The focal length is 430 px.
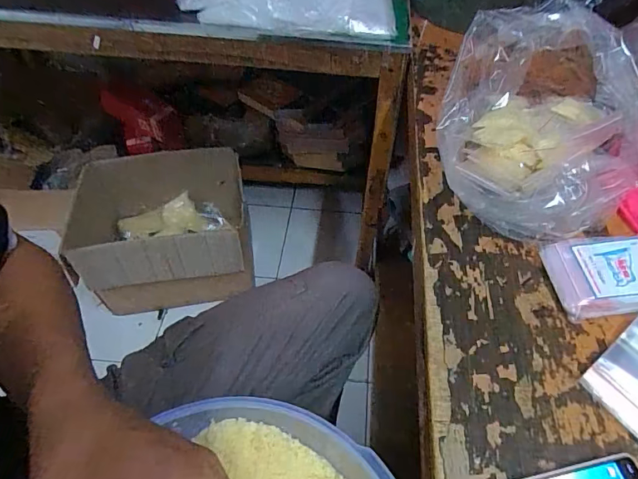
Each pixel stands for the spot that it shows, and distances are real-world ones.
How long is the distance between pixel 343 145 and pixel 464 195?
3.243ft

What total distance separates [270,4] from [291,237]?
1.018m

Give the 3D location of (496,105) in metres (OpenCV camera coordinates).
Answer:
(0.244, -0.184, 0.559)

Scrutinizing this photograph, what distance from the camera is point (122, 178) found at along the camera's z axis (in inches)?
55.15

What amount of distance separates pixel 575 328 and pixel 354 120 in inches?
41.06

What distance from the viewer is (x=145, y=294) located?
1.229 metres

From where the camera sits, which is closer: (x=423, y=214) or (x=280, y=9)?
(x=423, y=214)

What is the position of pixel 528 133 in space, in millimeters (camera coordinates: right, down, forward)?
(252, -127, 487)

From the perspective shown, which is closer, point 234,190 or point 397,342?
point 397,342

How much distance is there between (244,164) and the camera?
60.68 inches

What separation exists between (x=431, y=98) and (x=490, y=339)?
38.7 centimetres

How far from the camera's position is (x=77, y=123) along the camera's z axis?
4.604 ft

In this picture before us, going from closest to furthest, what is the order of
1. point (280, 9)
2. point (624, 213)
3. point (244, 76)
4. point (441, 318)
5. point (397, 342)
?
point (441, 318)
point (624, 213)
point (280, 9)
point (397, 342)
point (244, 76)

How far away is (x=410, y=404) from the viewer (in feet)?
3.703

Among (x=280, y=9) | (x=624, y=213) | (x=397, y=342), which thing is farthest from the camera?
(x=397, y=342)

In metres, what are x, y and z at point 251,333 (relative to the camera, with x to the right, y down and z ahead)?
(-0.079, 0.111, 0.527)

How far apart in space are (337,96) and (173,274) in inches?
27.50

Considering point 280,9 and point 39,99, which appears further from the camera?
point 39,99

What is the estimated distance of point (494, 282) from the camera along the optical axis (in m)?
0.434

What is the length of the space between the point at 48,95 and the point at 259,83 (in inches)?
26.51

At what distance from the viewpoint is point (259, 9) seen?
71.0 cm

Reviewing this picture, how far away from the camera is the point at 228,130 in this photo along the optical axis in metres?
1.471

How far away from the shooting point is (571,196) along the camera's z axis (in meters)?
0.408
